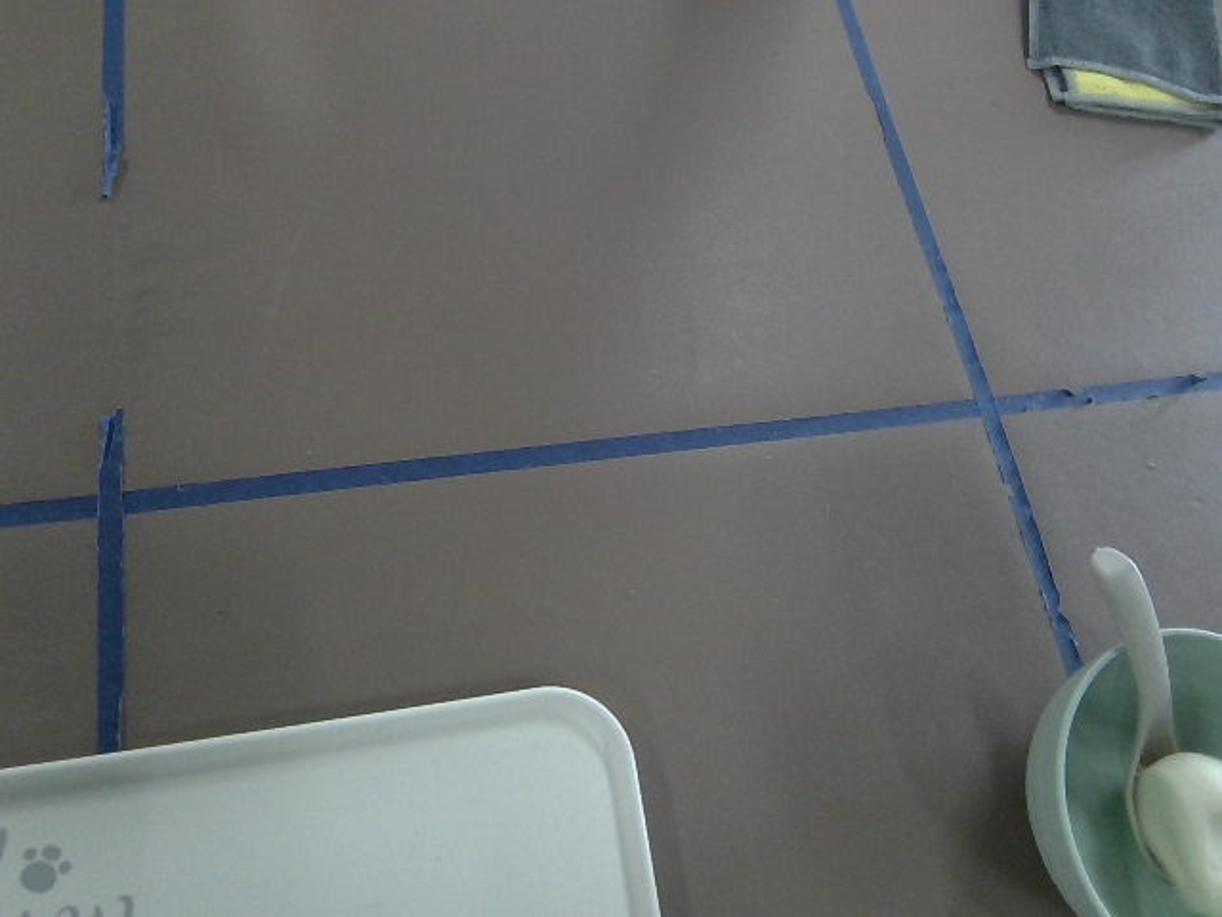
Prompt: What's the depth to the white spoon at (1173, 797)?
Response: 35.6 centimetres.

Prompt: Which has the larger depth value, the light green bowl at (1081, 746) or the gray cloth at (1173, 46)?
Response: The gray cloth.

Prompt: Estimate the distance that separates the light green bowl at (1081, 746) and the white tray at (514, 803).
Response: 23.4 centimetres.

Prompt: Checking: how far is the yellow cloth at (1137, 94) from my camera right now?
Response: 52.6 centimetres.

